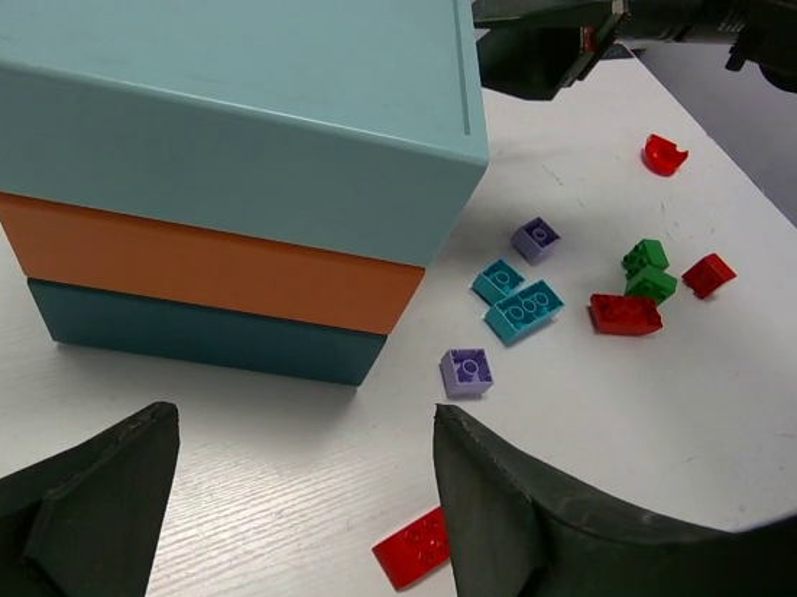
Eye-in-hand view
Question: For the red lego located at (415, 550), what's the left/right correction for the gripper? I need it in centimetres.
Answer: right: 6.7 cm

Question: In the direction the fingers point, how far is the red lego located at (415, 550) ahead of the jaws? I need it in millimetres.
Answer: 56 mm

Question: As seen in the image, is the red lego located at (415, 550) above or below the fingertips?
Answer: below

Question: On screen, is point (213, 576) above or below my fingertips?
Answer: below

